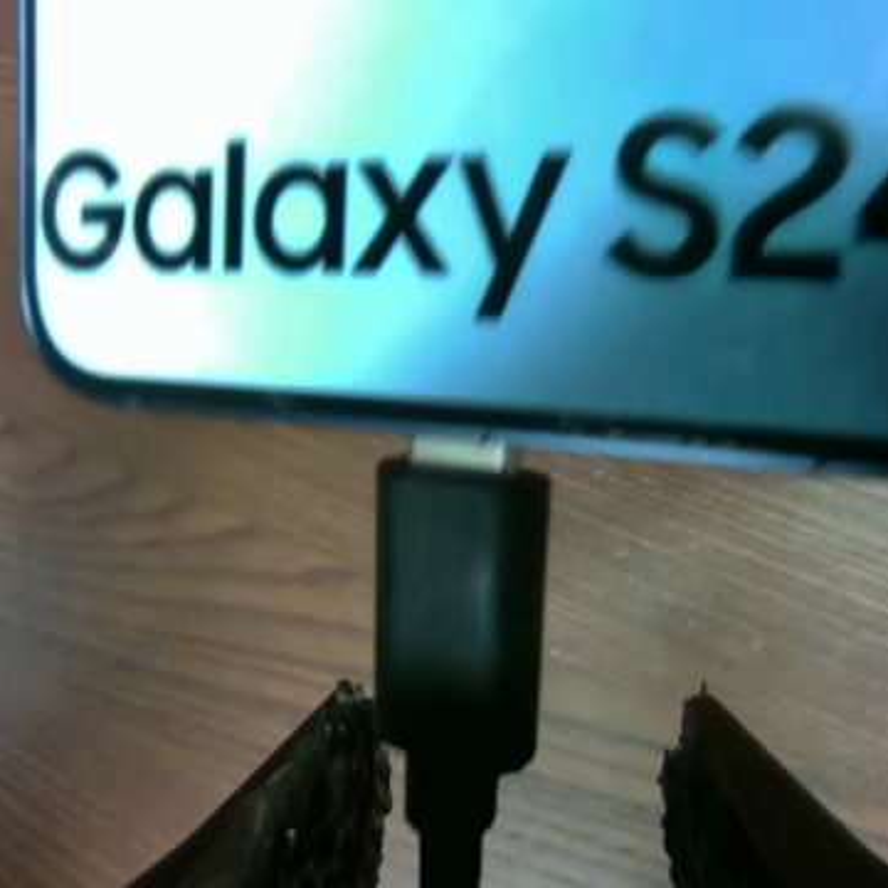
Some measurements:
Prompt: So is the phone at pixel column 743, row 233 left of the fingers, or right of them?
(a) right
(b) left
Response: a

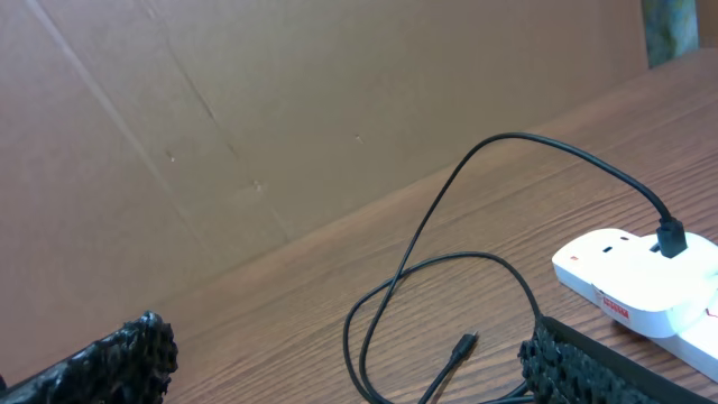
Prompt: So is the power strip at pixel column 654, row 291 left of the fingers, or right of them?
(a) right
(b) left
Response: a

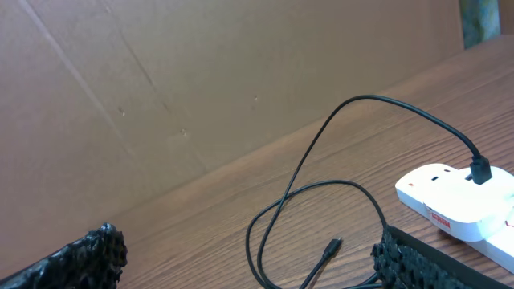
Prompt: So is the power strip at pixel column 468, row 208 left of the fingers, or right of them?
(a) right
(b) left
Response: a

